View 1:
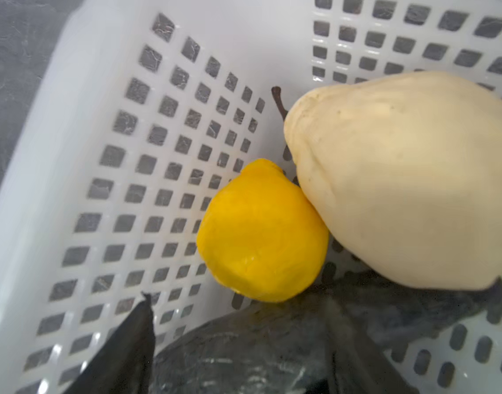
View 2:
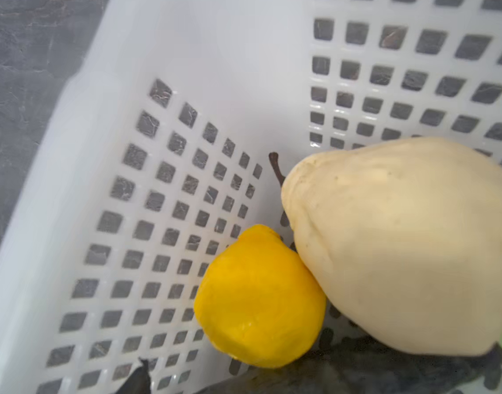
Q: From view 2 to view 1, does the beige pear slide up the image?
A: Yes.
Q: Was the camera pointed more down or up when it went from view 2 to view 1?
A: Down.
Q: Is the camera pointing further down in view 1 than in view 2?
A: Yes.
